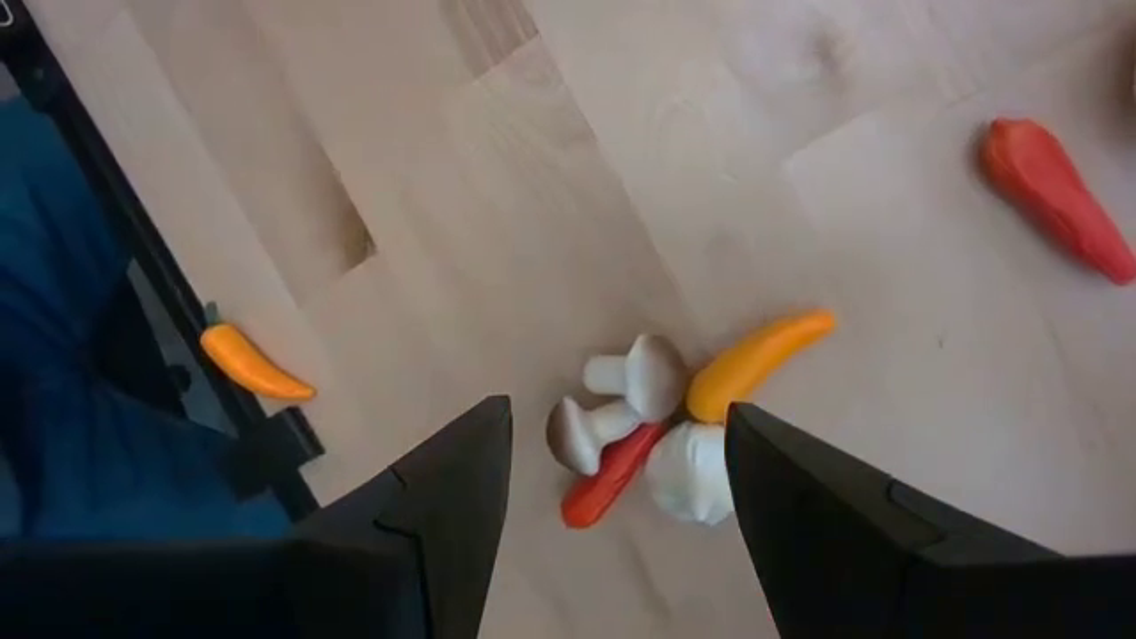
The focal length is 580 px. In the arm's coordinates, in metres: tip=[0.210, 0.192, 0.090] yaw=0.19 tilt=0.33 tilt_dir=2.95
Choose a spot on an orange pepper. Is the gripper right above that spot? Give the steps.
Orange pepper: pixel (755, 361)
Where the gripper would land: (687, 314)
Offset right in the image: about 0.023 m
Offset up in the image: about -0.012 m
Image right, in the arm's axes = (cos(yaw), sin(yaw)) = (cos(0.19), sin(0.19)) = (0.982, 0.189)
Image up, in the arm's axes = (-sin(yaw), cos(yaw)) = (-0.189, 0.982)
Move = offset right * image right + offset up * image up = 0.023 * (0.982, 0.189) + (-0.012) * (-0.189, 0.982) = (0.025, -0.007) m
Target = tip + move = (0.210, 0.192) + (0.025, -0.007) = (0.235, 0.185) m
Length of the move = sqrt(0.025^2 + (-0.007)^2) = 0.026 m
Lined up (within 0.02 m)? 0.026 >= 0.02, so no
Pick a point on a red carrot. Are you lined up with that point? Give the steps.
Red carrot: pixel (1060, 197)
Where the gripper would land: (687, 314)
Offset right in the image: about 0.100 m
Offset up in the image: about 0.041 m
Image right, in the arm's axes = (cos(yaw), sin(yaw)) = (cos(0.19), sin(0.19)) = (0.982, 0.189)
Image up, in the arm's axes = (-sin(yaw), cos(yaw)) = (-0.189, 0.982)
Move = offset right * image right + offset up * image up = 0.100 * (0.982, 0.189) + 0.041 * (-0.189, 0.982) = (0.090, 0.059) m
Target = tip + move = (0.210, 0.192) + (0.090, 0.059) = (0.300, 0.251) m
Length of the move = sqrt(0.090^2 + 0.059^2) = 0.108 m
Lined up (within 0.02 m)? 0.108 >= 0.02, so no
